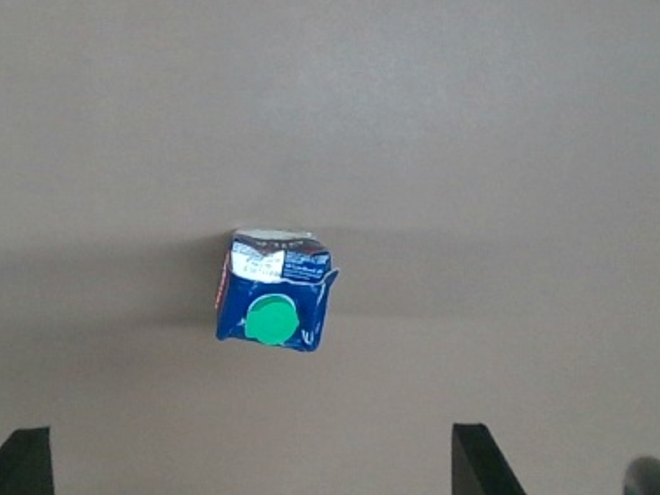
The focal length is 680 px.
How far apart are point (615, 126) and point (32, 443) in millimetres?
616

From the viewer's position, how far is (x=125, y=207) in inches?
24.50

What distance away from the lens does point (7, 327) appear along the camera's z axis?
631 millimetres

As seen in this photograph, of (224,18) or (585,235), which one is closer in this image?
(224,18)

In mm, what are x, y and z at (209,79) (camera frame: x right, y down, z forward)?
(-111, -155, 610)

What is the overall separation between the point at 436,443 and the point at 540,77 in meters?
0.364

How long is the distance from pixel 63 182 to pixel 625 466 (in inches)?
23.97

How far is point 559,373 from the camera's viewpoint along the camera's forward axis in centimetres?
67.8

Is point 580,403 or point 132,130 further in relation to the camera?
point 580,403

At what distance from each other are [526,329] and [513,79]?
0.239m

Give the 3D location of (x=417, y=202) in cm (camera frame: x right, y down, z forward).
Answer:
(8.2, -4.4, 64.2)

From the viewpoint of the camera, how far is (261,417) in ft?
2.175

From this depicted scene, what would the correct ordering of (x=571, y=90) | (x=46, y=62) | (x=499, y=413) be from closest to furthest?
1. (x=46, y=62)
2. (x=571, y=90)
3. (x=499, y=413)

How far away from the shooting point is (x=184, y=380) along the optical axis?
2.138 feet

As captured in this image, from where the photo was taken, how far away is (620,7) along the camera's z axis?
0.628 meters

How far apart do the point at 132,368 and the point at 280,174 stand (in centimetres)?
23.3

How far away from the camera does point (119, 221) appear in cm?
62.4

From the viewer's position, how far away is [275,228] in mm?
636

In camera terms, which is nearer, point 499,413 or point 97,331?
point 97,331

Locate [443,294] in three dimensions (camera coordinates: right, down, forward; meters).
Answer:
(0.108, 0.044, 0.658)

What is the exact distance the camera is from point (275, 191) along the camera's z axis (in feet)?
2.069

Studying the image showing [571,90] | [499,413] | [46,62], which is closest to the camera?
[46,62]

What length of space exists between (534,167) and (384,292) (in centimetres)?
18.6
